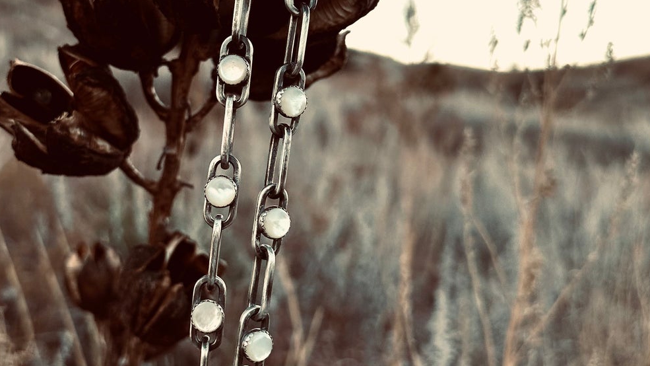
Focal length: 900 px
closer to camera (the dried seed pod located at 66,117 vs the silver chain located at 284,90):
the silver chain
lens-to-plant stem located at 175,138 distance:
292 mm
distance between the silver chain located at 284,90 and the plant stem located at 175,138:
69 mm
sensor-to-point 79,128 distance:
271 mm
